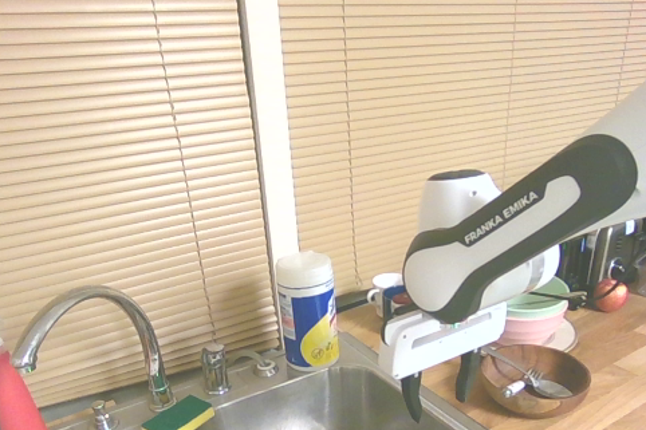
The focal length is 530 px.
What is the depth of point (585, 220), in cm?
41.2
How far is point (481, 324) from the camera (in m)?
0.73
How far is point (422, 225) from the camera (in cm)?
64.8
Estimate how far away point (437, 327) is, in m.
0.69
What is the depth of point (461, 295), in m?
0.51
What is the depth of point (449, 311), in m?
0.53
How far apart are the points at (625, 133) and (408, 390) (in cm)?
44.8
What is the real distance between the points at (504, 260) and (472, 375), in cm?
34.8
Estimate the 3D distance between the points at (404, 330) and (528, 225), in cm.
25.5
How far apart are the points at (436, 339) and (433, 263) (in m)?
0.20
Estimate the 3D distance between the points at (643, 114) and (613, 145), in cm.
2.9
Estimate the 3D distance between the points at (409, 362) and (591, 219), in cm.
33.2
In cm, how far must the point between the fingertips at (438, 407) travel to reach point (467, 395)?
4.6
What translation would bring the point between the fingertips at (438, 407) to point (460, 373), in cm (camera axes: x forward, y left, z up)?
0.0, -3.2, 5.2
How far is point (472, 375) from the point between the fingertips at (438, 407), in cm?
6.9
